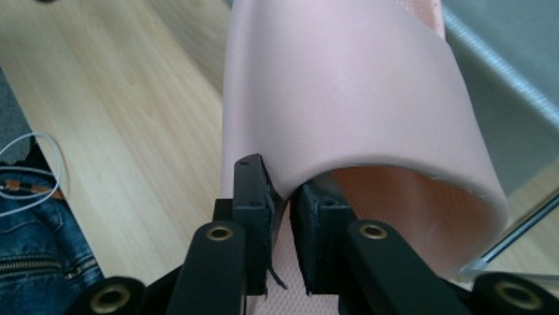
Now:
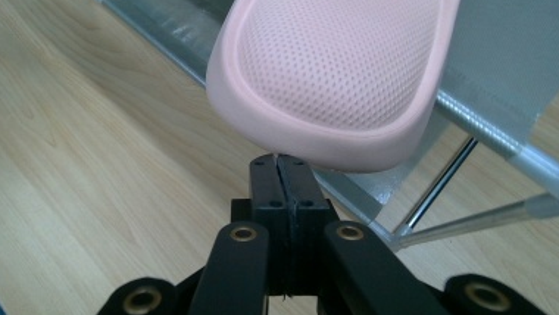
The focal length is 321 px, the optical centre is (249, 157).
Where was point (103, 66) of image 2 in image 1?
[203, 45]
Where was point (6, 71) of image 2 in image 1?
[113, 34]
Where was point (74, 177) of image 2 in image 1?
[165, 148]
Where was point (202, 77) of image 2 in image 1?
hidden
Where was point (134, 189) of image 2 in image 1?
[219, 170]
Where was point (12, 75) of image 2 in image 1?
[118, 39]
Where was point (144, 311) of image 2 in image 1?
on the gripper
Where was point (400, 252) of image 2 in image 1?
hidden
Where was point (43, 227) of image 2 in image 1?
[133, 189]
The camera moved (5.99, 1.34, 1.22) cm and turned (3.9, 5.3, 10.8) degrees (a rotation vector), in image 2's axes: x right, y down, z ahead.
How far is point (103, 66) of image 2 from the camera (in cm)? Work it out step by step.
In image 1: (203, 45)
Lens distortion: small
With the camera's turn undone = (203, 45) rotated by (-3.9, -5.3, -10.8) degrees = (155, 80)
Parallax in x = 155 - 103 = 52 px
Pixels from centre = 155 - 249 = -94 px
Depth = (focal length * move right - pixels from centre * move ahead) / parallax = (321 * 5.99 - (-94) * 1.22) / 52 = (1922.79 - (-114.68)) / 52 = 2037.47 / 52 = 39.2 cm
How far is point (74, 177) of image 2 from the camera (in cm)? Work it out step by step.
In image 1: (165, 148)
Lens distortion: small
With the camera's turn undone = (165, 148) rotated by (-3.9, -5.3, -10.8) degrees = (134, 189)
Parallax in x = 134 - 74 = 60 px
Pixels from centre = 134 - 249 = -115 px
Depth = (focal length * move right - pixels from centre * move ahead) / parallax = (321 * 5.99 - (-115) * 1.22) / 60 = (1922.79 - (-140.3)) / 60 = 2063.09 / 60 = 34.4 cm
